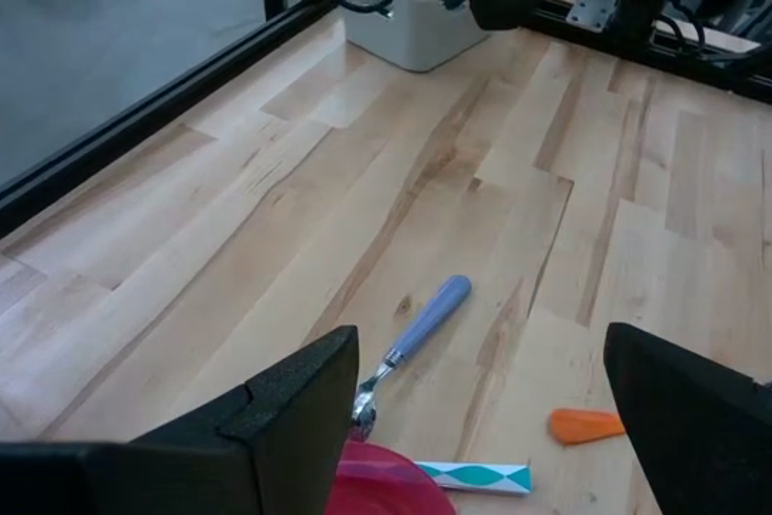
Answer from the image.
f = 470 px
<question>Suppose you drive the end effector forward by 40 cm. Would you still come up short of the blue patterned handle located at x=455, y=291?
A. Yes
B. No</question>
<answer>B. No</answer>
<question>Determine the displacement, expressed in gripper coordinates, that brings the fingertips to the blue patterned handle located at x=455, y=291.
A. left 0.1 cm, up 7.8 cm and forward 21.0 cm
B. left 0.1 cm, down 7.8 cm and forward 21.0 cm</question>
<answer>B. left 0.1 cm, down 7.8 cm and forward 21.0 cm</answer>
